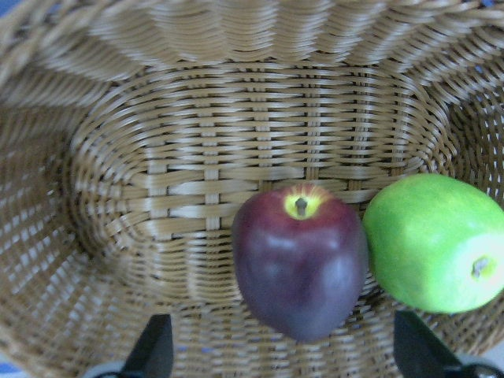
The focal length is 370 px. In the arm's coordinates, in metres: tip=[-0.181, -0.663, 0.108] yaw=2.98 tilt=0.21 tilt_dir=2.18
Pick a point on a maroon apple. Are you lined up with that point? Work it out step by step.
Maroon apple: at (298, 264)
Where the gripper would land: (268, 288)
Gap right in the image ≈ 0.015 m
Gap up in the image ≈ 0.015 m
Image right, in the arm's axes = (cos(yaw), sin(yaw)) = (cos(2.98), sin(2.98)) = (-0.987, 0.161)
Image up, in the arm's axes = (-sin(yaw), cos(yaw)) = (-0.161, -0.987)
Move = gap right × image right + gap up × image up = 0.015 × (-0.987, 0.161) + 0.015 × (-0.161, -0.987) = (-0.017, -0.012) m
New position = tip + move = (-0.181, -0.663) + (-0.017, -0.012) = (-0.198, -0.675) m
Distance to move = √((-0.017)² + (-0.012)²) = 0.021 m
Lined up (within 0.02 m)? 0.021 ≥ 0.02, so no
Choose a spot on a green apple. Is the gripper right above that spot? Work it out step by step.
Green apple: at (438, 239)
Where the gripper would land: (268, 288)
Gap right in the image ≈ 0.092 m
Gap up in the image ≈ 0.020 m
Image right, in the arm's axes = (cos(yaw), sin(yaw)) = (cos(2.98), sin(2.98)) = (-0.987, 0.161)
Image up, in the arm's axes = (-sin(yaw), cos(yaw)) = (-0.161, -0.987)
Move = gap right × image right + gap up × image up = 0.092 × (-0.987, 0.161) + 0.020 × (-0.161, -0.987) = (-0.094, -0.005) m
New position = tip + move = (-0.181, -0.663) + (-0.094, -0.005) = (-0.275, -0.668) m
Distance to move = √((-0.094)² + (-0.005)²) = 0.094 m
Lined up (within 0.02 m)? 0.094 ≥ 0.02, so no
